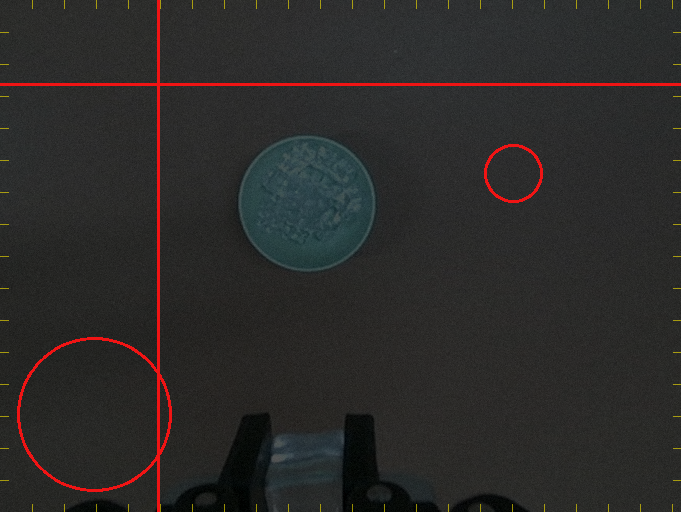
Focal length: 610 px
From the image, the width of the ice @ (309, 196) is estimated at 102 millimeters.
